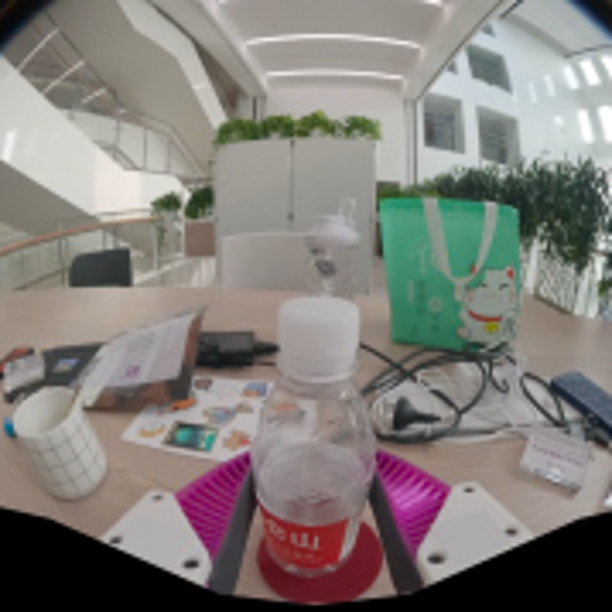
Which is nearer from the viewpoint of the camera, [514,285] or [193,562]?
[193,562]

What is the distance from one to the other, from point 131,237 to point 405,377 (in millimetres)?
5119

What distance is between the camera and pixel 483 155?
4.767m

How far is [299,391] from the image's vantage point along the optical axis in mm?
94

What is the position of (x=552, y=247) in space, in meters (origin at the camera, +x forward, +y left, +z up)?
(2.050, -2.310, 0.625)

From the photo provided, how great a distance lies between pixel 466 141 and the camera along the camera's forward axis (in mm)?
4813

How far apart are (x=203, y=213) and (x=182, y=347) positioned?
3.079 meters

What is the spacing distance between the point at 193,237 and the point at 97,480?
3355 mm

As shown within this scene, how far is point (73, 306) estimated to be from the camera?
739 mm

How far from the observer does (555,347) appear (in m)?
0.479

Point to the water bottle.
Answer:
(316, 466)

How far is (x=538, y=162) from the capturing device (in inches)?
78.59

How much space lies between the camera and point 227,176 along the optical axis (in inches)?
106.53

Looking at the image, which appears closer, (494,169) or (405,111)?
(494,169)

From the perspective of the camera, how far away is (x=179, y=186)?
5556 millimetres

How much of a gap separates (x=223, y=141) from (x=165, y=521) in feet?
10.416

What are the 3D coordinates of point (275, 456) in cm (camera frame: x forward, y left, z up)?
(9.5, 1.1, -5.2)

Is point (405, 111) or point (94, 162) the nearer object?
point (94, 162)
